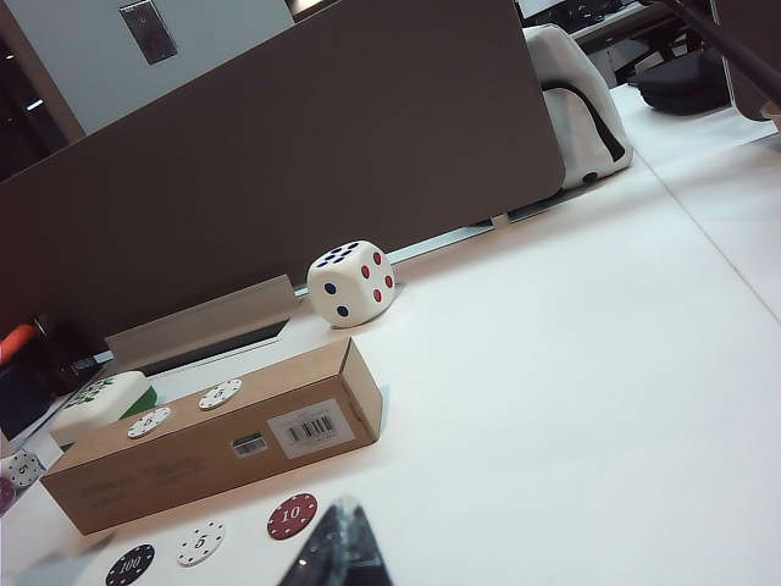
Q1. A slot cut to match the width of the long brown cardboard box at <305, 409> is used for the chip at <297, 512>. Is the slot too wide or too narrow for it?
A1. too wide

Q2. Would the long brown cardboard box at <305, 409> take up less room on the table than the chip at <297, 512>?
A2. no

Q3. In a depth map coloured red for near and blue for far, would the chip at <297, 512> be bluer than the large die at <350, 281>?
A3. no

Q4. Pulled directly away from the camera, would the large die at <350, 281> lead the way ahead of the chip at <297, 512>?
A4. yes

